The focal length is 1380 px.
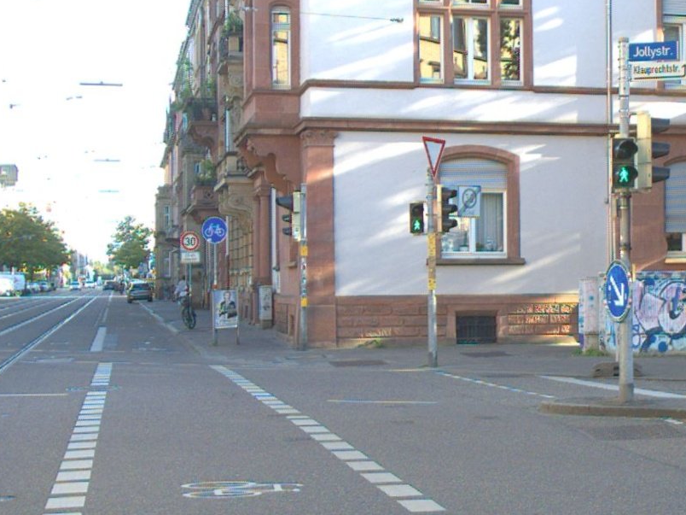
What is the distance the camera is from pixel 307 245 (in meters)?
30.6

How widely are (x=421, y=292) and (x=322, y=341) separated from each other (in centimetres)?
247

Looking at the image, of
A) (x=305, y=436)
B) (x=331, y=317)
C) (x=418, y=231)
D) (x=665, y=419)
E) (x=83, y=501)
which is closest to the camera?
(x=83, y=501)

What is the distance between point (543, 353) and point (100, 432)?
15.4m

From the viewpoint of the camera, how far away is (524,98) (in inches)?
1244

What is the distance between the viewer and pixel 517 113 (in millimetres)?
31549

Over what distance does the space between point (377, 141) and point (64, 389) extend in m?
12.7

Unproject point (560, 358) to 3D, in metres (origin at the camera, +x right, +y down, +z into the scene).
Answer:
(4.27, 1.88, 26.84)

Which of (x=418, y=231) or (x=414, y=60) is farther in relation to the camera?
(x=414, y=60)

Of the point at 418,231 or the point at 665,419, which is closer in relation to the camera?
the point at 665,419

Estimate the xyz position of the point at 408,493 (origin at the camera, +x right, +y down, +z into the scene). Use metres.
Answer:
(0.47, 1.61, 9.86)

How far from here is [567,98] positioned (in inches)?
1251

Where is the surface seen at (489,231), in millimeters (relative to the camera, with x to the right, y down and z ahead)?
(3421, -565, 32089)

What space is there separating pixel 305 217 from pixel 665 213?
27.9 ft

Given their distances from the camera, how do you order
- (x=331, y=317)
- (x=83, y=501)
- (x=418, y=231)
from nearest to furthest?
(x=83, y=501), (x=418, y=231), (x=331, y=317)

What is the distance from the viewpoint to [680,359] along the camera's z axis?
26.0m

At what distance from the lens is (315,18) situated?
30.9 metres

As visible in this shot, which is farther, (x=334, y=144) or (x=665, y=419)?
(x=334, y=144)

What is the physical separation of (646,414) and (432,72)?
891 inches

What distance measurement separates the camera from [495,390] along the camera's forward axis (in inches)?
768

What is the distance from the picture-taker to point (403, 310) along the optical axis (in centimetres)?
3096

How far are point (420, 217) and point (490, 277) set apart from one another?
2103 millimetres

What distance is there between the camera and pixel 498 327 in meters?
31.4
